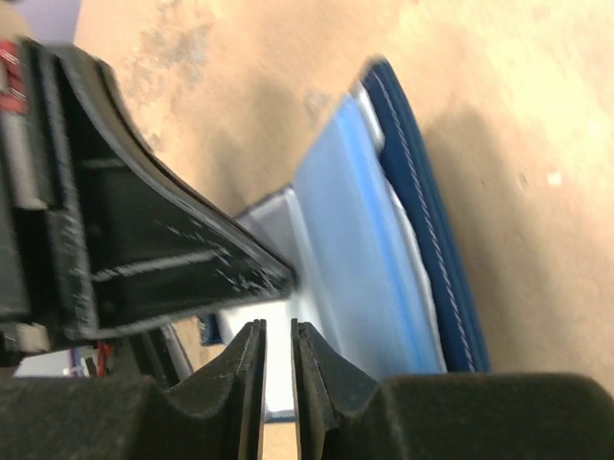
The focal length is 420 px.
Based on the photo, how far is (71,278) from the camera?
5.36 inches

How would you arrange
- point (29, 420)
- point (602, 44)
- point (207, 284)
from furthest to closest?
point (207, 284) > point (602, 44) > point (29, 420)

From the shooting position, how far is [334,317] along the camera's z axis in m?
0.165

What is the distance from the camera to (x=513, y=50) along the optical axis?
126 millimetres

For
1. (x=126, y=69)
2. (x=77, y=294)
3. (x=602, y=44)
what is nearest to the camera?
(x=602, y=44)

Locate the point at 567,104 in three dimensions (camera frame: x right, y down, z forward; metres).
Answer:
(0.071, -0.034, 0.117)

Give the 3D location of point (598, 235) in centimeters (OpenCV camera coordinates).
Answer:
(7.6, 0.1, 11.3)

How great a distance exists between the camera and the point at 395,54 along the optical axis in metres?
0.154

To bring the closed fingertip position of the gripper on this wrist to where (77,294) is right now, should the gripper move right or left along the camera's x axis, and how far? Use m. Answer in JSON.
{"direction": "left", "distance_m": 0.069}

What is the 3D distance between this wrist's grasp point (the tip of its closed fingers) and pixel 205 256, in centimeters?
4.3

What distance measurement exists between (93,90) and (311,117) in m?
0.088

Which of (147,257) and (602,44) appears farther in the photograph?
(147,257)

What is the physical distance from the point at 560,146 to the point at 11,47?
159mm

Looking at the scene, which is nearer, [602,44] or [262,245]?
[602,44]

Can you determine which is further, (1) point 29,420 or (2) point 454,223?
(2) point 454,223

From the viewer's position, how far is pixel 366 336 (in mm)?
140

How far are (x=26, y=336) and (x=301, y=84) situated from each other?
0.145m

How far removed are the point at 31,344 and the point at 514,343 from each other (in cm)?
14.9

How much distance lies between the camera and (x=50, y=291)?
0.445 ft

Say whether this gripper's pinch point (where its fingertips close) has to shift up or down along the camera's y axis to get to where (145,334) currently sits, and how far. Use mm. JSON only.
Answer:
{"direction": "down", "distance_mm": 40}

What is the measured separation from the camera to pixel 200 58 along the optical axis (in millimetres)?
246

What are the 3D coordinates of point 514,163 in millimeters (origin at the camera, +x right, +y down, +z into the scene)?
(61, -20, 127)

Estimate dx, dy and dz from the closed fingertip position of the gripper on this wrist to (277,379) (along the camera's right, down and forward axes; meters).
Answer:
(-0.004, 0.035, 0.054)

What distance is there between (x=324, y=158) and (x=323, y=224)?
0.99 inches

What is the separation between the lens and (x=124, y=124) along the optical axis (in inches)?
6.18

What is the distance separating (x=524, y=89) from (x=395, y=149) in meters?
0.043

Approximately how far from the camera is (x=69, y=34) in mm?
442
